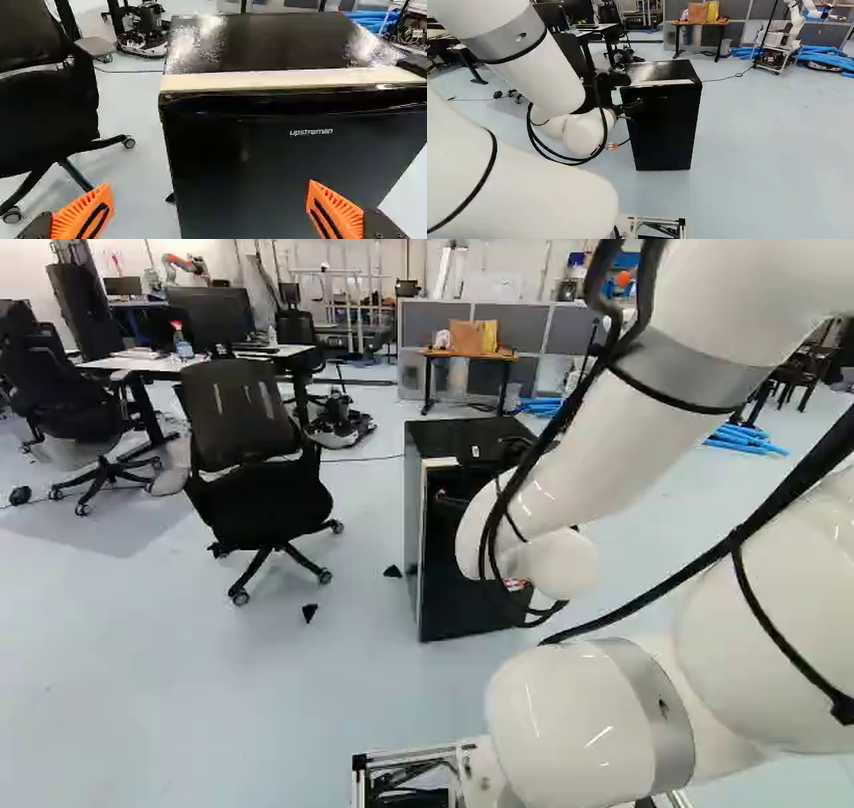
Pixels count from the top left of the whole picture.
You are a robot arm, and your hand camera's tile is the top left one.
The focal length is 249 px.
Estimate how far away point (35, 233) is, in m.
0.12
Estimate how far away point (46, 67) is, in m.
0.97
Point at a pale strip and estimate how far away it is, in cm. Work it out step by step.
Location: (284, 79)
Edges: (160, 84), (416, 76)
Apparent span = sqrt((416 - 160)^2 + (84 - 76)^2) = 256 px
Actual span ≈ 41.3 cm
Distance = focal length * actual span / apparent span = 249 * 41.3 / 256 = 40.2 cm
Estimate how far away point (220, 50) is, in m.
0.47
